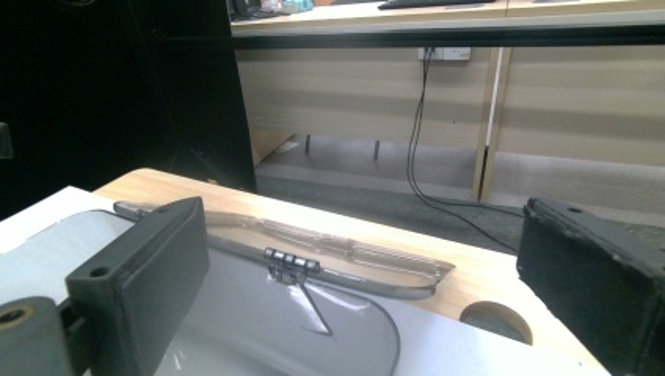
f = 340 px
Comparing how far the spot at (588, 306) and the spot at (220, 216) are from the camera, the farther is the spot at (220, 216).
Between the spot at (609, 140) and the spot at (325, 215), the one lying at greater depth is the spot at (609, 140).
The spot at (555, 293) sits 8cm from the camera.
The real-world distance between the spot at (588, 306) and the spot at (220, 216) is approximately 39cm.
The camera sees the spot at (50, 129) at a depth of 112cm.
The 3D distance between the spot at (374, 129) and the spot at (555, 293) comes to 139cm.
